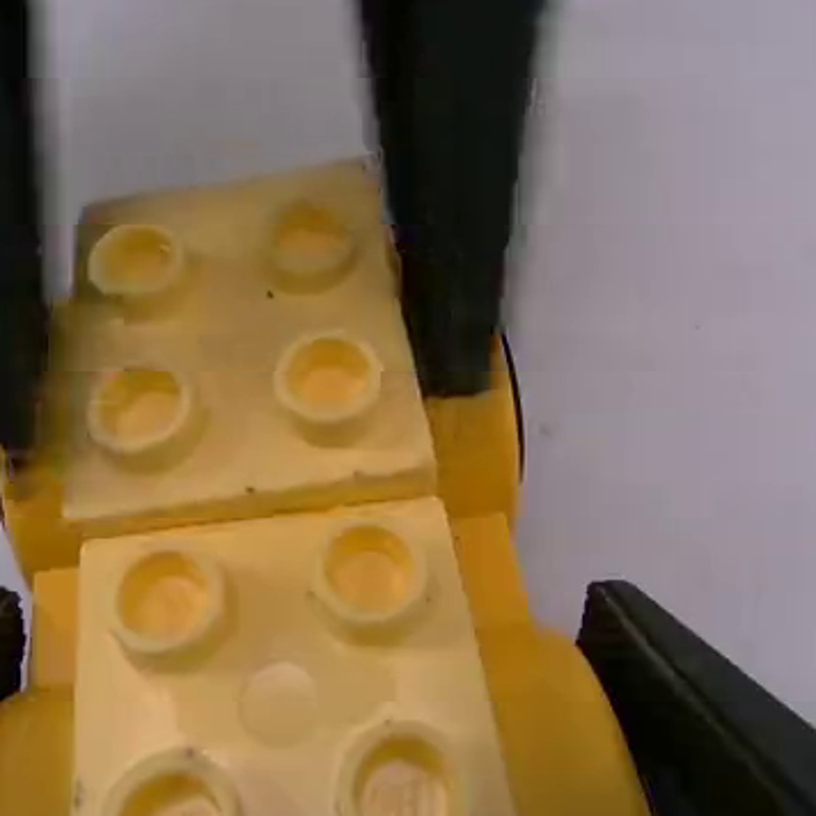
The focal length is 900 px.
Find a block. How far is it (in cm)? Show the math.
Position in the image: (285, 686)
Edges: (79, 672), (480, 672)
Span in the image = 480 - 79 = 401 px
Actual span ≈ 3.1 cm
Depth = focal length × actual span / span in the image = 900 × 3.1 / 401 = 7.0 cm
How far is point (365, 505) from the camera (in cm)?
7.7
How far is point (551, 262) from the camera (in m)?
0.145
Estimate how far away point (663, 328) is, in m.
0.136
